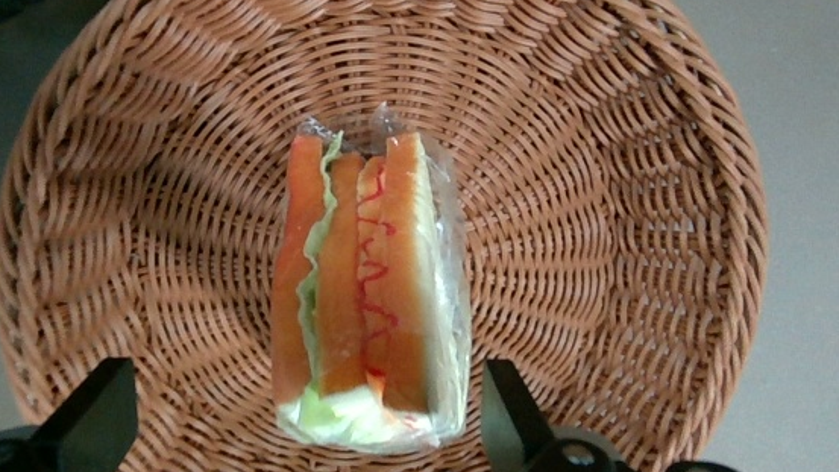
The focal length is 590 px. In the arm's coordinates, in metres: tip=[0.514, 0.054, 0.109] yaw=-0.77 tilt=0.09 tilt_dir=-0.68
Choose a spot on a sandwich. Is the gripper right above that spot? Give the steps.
Sandwich: pixel (367, 296)
Spot straight below the gripper: (314, 371)
Error right in the image ~ 0.016 m
Error up in the image ~ 0.020 m
Image right, in the arm's axes = (cos(yaw), sin(yaw)) = (cos(-0.77), sin(-0.77)) = (0.718, -0.696)
Image up, in the arm's axes = (-sin(yaw), cos(yaw)) = (0.696, 0.718)
Move = error right * image right + error up * image up = 0.016 * (0.718, -0.696) + 0.020 * (0.696, 0.718) = (0.025, 0.003) m
Target = tip + move = (0.514, 0.054) + (0.025, 0.003) = (0.539, 0.057) m
Distance to move = sqrt(0.025**2 + 0.003**2) = 0.025 m
Lined up (within 0.02 m)? 0.025 >= 0.02, so no
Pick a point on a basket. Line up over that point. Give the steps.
Basket: pixel (597, 114)
Spot straight below the gripper: (314, 371)
Error right in the image ~ 0.125 m
Error up in the image ~ 0.065 m
Image right, in the arm's axes = (cos(yaw), sin(yaw)) = (cos(-0.77), sin(-0.77)) = (0.718, -0.696)
Image up, in the arm's axes = (-sin(yaw), cos(yaw)) = (0.696, 0.718)
Move = error right * image right + error up * image up = 0.125 * (0.718, -0.696) + 0.065 * (0.696, 0.718) = (0.135, -0.040) m
Target = tip + move = (0.514, 0.054) + (0.135, -0.040) = (0.649, 0.014) m
Distance to move = sqrt(0.135**2 + (-0.040)**2) = 0.141 m
Lined up to begin with (within 0.02 m)? 0.141 >= 0.02, so no
